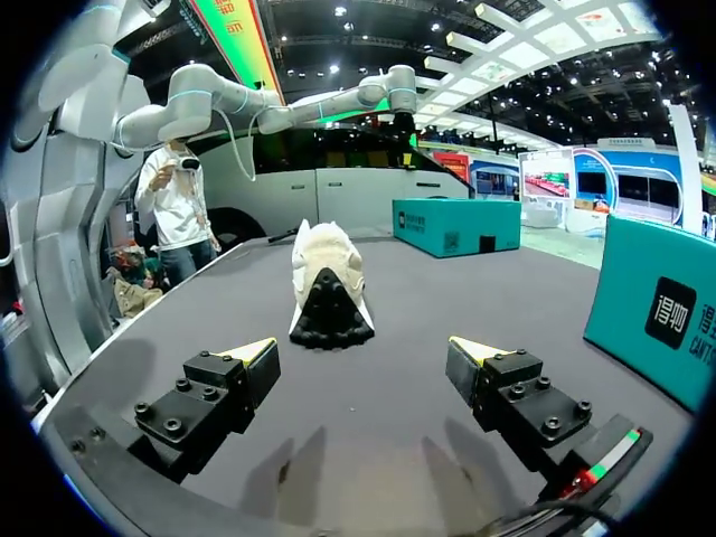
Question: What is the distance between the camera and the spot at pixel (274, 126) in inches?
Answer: around 28.8 inches

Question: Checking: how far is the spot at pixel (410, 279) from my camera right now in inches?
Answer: around 16.9 inches

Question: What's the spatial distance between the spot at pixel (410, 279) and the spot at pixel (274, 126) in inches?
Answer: around 28.6 inches

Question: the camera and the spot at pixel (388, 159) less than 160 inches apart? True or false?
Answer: true

